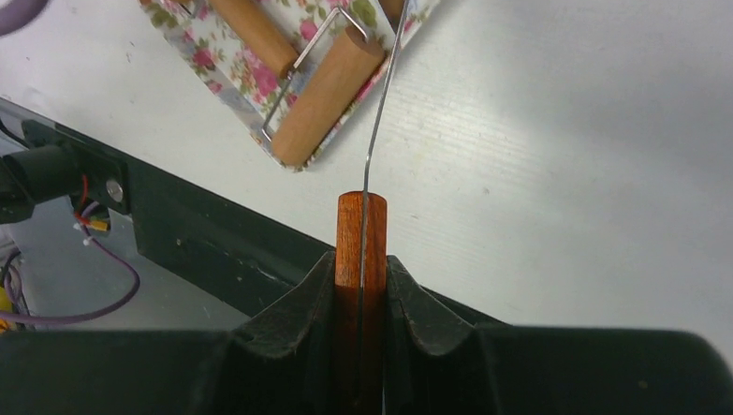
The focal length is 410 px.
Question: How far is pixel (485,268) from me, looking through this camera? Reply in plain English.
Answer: Maybe 291 mm.

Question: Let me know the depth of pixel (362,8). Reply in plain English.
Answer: I'd estimate 262 mm.

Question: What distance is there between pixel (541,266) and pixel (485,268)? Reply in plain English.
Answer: It's about 38 mm.

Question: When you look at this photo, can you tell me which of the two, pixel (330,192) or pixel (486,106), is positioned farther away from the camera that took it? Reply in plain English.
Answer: Pixel (330,192) is deeper.

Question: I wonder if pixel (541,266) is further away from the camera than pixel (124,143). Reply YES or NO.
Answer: NO.

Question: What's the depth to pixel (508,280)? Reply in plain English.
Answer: It's about 286 mm away.

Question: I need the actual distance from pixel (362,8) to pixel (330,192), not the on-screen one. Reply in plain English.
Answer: It comes to 139 mm.

